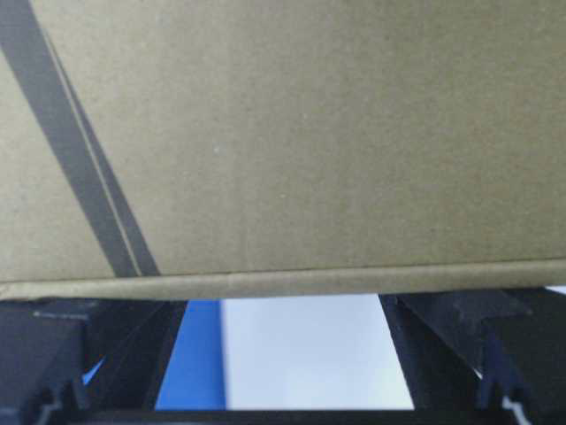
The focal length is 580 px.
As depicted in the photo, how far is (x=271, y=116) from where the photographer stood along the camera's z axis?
0.285 feet

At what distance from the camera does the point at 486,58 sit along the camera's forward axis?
84mm

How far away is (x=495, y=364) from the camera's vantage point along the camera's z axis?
0.085 meters

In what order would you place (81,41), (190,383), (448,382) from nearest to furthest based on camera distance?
(81,41), (448,382), (190,383)

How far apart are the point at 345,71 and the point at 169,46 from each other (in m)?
0.026

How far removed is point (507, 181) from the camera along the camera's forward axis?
92 millimetres

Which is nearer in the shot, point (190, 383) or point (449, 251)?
point (449, 251)

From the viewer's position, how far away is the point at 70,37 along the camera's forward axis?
81 mm

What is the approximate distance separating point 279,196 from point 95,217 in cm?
3.0

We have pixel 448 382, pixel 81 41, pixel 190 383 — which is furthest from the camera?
pixel 190 383

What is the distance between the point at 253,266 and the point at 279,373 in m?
0.245

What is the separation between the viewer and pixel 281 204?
93 mm

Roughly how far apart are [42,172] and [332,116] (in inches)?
1.82

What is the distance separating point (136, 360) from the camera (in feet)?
0.415

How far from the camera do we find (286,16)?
8.0cm

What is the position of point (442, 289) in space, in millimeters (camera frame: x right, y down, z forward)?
(28, 12, 99)

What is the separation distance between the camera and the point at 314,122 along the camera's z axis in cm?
8.7

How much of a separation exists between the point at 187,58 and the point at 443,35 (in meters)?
0.037

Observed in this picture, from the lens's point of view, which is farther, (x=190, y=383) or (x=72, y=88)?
(x=190, y=383)

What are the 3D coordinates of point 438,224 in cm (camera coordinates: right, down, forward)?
(2.6, 0.1, 9.5)

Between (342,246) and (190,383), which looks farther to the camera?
(190,383)

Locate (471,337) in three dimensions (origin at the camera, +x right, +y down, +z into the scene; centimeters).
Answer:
(3.1, 1.9, 9.2)
